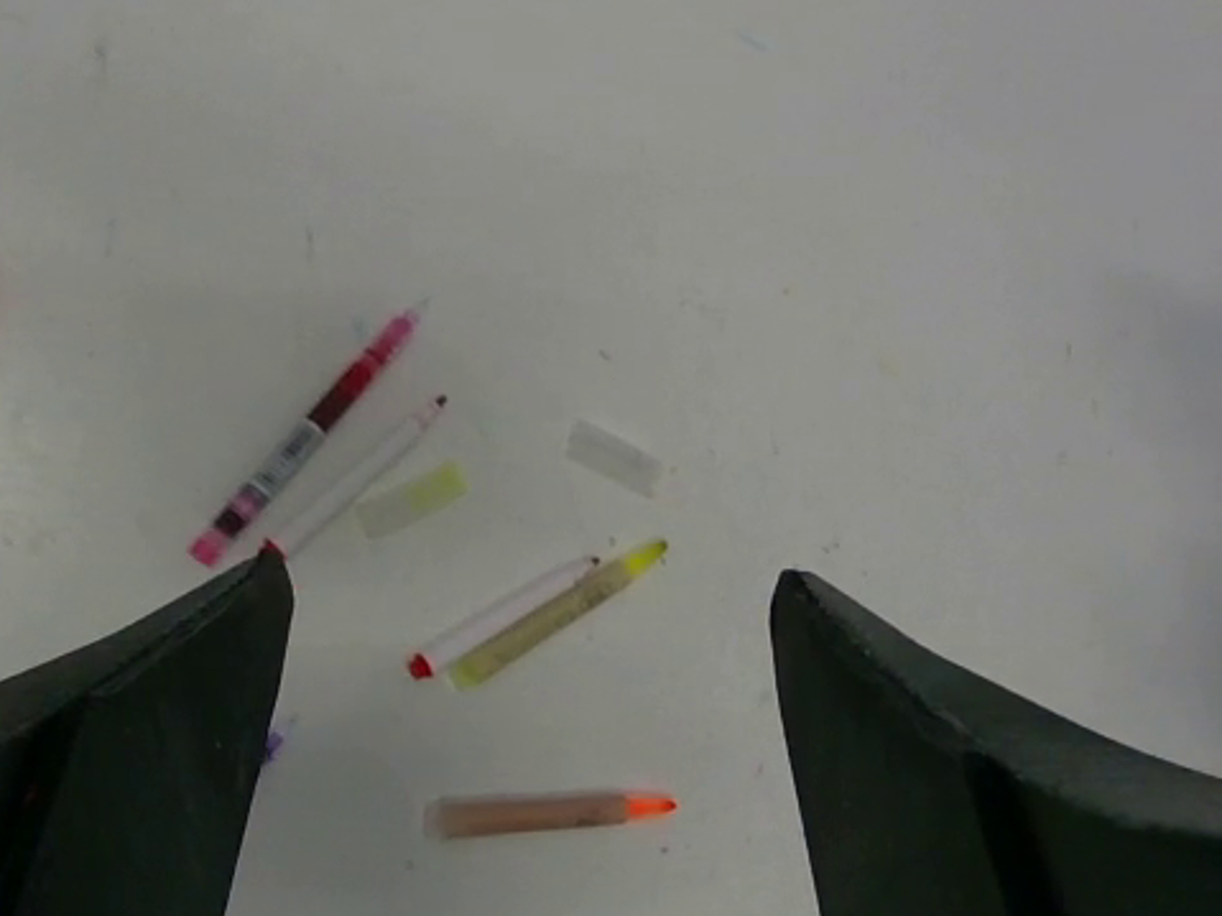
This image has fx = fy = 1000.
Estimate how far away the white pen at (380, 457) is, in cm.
36.6
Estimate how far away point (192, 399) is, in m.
0.330
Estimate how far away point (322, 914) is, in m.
0.334
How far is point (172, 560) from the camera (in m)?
0.322
